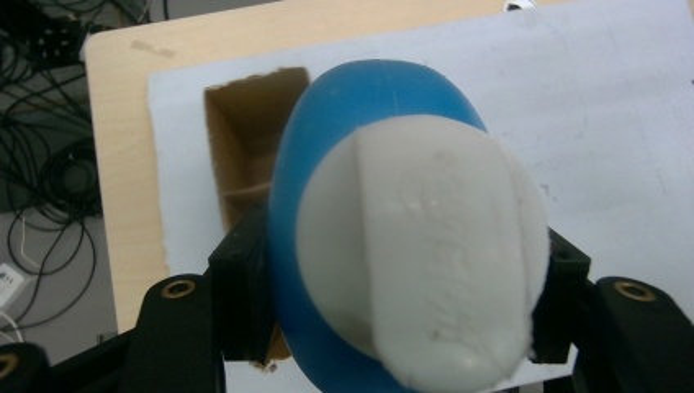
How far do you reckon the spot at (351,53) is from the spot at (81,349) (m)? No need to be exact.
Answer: Approx. 1.21 metres.
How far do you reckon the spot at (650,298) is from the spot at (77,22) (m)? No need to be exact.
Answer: Approx. 1.58 metres.
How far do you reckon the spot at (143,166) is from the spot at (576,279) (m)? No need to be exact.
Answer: Approx. 0.54 metres.
